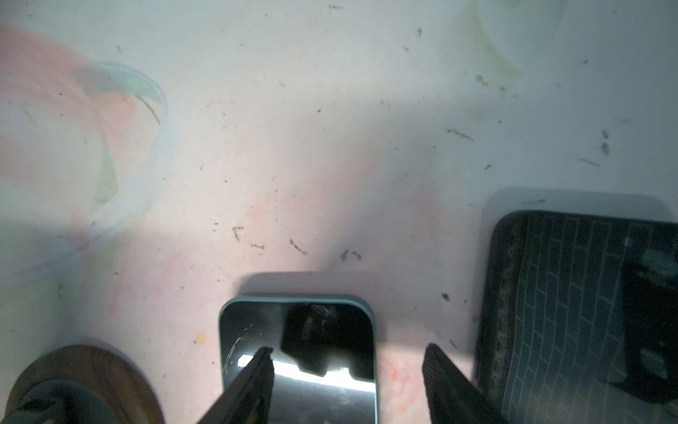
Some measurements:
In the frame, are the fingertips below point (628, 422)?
No
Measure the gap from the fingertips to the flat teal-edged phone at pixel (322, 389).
Approx. 1.1 in
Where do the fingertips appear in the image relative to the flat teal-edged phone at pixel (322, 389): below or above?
Above
